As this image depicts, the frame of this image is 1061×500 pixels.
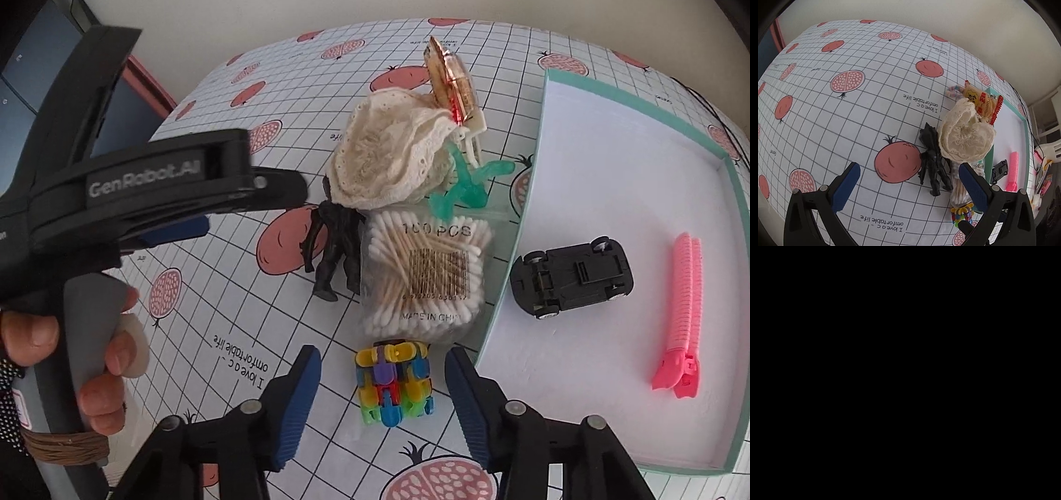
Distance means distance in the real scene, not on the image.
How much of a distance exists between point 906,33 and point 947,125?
0.34 meters

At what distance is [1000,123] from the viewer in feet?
0.78

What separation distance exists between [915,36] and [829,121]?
0.35m

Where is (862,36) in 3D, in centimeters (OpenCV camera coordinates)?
(-13.6, -27.6, 24.2)

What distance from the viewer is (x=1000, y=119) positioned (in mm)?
241

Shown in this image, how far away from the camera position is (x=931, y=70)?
237 millimetres

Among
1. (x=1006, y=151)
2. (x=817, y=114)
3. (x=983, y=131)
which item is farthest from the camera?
(x=1006, y=151)

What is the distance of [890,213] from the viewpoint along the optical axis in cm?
13.6

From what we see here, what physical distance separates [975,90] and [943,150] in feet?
0.38

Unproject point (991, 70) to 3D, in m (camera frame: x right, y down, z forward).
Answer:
(0.322, -0.229, 0.324)

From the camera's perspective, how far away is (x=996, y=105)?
5.04 inches

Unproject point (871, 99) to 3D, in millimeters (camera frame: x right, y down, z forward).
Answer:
(-64, -52, 185)

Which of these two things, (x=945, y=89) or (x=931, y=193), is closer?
(x=931, y=193)

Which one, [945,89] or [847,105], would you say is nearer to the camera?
[847,105]

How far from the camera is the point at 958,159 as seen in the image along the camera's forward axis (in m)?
0.14

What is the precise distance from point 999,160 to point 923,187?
7.54 inches

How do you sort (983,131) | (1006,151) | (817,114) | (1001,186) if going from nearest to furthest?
(983,131)
(817,114)
(1001,186)
(1006,151)

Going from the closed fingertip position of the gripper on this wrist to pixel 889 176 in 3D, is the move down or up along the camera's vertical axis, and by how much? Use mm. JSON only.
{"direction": "down", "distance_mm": 32}

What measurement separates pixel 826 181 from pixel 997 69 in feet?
2.19

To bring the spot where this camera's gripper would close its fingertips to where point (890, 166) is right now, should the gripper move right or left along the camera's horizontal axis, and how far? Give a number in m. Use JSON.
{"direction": "left", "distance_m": 0.026}

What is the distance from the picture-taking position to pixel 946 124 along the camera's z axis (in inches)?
5.57

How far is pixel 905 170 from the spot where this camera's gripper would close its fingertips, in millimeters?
40

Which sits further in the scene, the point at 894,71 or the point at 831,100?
the point at 894,71

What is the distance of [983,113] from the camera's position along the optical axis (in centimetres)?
14.7

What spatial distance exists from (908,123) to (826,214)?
0.16m

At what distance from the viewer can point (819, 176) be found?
0.422 ft

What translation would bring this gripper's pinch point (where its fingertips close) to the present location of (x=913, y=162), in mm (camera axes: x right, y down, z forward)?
(6, 13, 37)
